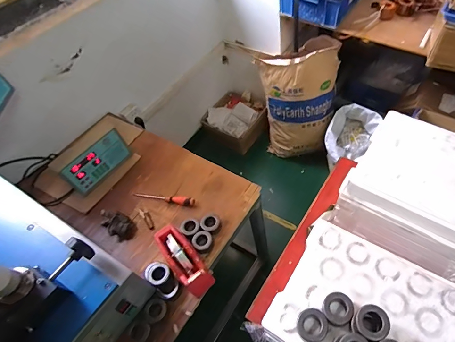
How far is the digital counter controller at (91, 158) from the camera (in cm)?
106.2
